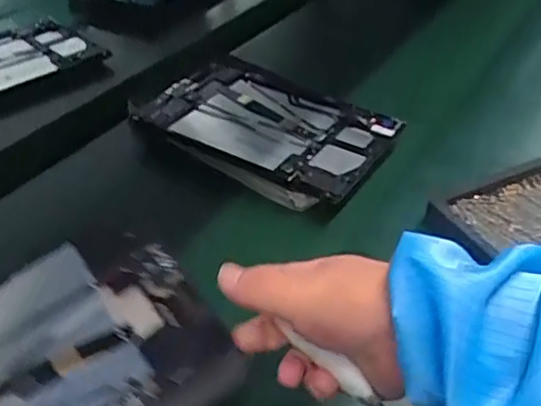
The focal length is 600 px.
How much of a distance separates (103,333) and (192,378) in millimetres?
66

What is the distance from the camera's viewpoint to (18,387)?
1.100ft

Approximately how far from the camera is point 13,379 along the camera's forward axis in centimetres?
33.9

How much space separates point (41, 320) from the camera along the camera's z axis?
0.36m

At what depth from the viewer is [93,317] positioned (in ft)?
1.17

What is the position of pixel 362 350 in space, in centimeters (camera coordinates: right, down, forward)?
(4.5, 7.2, 29.2)

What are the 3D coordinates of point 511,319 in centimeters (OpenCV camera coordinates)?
(10.5, 5.1, 26.1)

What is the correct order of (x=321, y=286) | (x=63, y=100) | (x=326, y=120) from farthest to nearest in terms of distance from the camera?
(x=63, y=100) > (x=326, y=120) > (x=321, y=286)

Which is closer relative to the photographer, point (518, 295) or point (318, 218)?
point (518, 295)

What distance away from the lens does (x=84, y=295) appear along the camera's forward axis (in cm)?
36.5

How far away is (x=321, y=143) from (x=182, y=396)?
32.1cm

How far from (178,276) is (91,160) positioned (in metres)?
0.31

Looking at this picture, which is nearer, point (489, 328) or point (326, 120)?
point (489, 328)

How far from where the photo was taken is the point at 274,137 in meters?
0.59

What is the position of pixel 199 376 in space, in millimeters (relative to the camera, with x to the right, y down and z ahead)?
(-38, 93, 318)

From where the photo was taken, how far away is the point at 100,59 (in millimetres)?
758

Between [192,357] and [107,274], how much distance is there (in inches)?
3.46

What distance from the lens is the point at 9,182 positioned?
63.7 cm

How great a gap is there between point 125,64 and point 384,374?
0.75 m

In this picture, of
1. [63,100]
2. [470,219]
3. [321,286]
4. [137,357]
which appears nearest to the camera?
[321,286]

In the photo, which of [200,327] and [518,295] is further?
[200,327]

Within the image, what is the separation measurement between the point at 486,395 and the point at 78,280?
24.5 centimetres

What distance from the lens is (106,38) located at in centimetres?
89.2
